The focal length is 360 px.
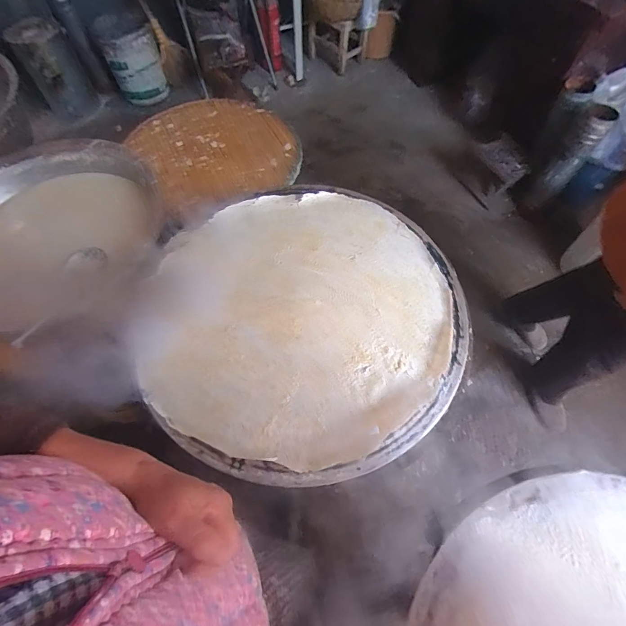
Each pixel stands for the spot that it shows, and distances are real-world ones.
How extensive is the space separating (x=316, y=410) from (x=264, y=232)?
1.293 feet

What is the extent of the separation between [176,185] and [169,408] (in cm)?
83.6

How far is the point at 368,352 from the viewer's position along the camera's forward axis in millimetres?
631

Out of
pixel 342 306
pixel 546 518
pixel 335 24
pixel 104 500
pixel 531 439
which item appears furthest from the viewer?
pixel 335 24

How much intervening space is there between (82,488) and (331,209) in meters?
0.690

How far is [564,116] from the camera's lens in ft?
4.950

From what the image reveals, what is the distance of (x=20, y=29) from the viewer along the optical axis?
186.7 centimetres

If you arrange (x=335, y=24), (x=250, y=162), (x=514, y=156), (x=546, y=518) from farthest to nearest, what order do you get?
(x=335, y=24) → (x=514, y=156) → (x=250, y=162) → (x=546, y=518)

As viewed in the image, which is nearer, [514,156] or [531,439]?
[531,439]

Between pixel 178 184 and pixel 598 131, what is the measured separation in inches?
61.94

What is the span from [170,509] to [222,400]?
12.42 inches

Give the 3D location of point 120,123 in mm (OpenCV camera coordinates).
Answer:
(-1224, -1201, 2259)

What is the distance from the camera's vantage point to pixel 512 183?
1.695m

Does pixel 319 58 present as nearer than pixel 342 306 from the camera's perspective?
No

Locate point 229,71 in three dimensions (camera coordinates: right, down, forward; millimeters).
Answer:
(-471, -1355, 1997)

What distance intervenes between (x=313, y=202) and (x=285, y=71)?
189.6 centimetres

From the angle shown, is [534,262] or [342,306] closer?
[342,306]

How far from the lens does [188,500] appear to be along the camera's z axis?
295 mm

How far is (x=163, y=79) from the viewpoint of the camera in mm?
2097

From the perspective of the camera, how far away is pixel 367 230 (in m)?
0.776

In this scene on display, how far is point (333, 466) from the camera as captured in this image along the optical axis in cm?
54.7

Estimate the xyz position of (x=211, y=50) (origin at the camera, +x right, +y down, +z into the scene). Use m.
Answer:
(-0.534, -1.378, 1.865)

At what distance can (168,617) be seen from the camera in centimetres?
22.4
